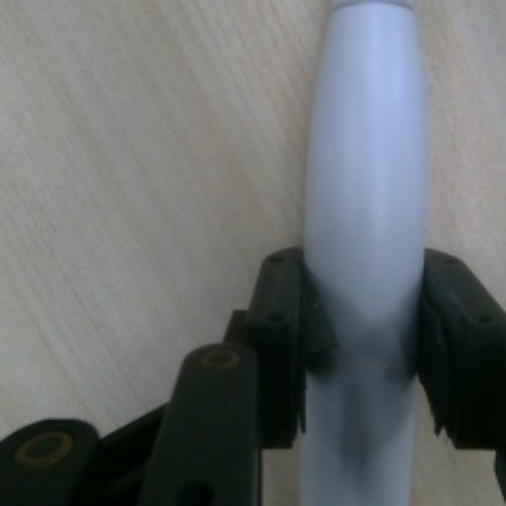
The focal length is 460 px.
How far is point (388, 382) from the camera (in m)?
0.09
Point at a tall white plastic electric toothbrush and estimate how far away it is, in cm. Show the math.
Location: (363, 228)
Opposite edges: (304, 250), (422, 255)
Apparent size = sqrt((422 - 304)^2 + (255 - 250)^2) = 118 px
Real size ≈ 2.3 cm
Depth = focal length * real size / apparent size = 460 * 2.3 / 118 = 9.0 cm
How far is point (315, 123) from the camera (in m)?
0.10
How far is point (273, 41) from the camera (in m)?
0.10
